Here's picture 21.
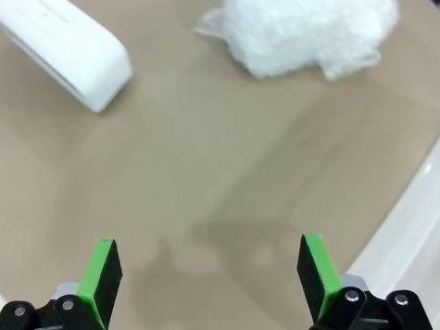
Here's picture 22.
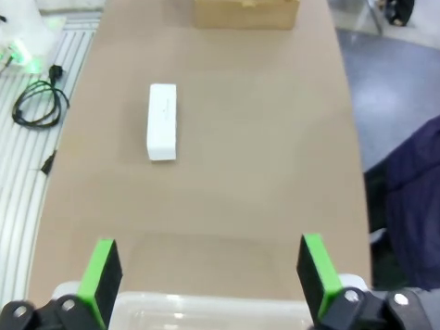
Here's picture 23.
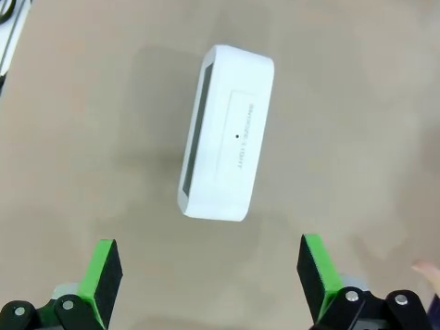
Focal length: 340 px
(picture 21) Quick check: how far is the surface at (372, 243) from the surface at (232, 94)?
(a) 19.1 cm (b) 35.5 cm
a
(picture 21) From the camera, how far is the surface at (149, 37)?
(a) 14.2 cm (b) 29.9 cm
b
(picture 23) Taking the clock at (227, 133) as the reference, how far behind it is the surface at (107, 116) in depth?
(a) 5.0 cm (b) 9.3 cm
a
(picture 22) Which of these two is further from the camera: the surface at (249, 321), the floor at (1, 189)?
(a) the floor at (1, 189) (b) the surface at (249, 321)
a
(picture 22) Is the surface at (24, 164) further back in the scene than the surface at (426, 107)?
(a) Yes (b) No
b
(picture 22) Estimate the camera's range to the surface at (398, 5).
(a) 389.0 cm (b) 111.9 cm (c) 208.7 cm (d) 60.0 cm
c
